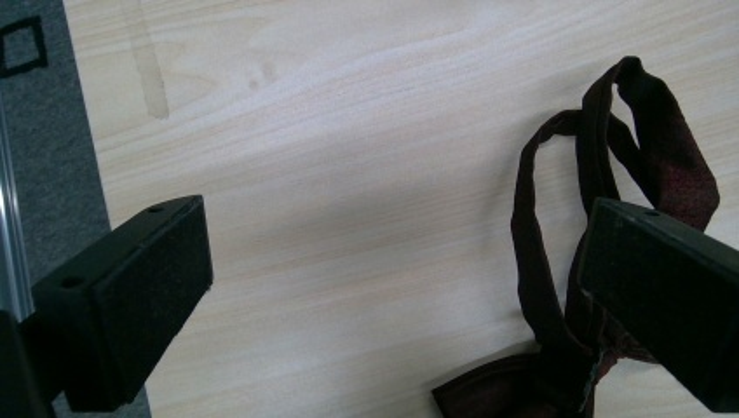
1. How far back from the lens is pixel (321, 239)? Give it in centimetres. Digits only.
16.1
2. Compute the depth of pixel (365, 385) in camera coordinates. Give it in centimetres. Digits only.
15.6
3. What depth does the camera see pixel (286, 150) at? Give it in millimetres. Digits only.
164
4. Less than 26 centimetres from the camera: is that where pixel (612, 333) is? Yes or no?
yes
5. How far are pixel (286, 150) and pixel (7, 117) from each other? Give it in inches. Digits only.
41.9
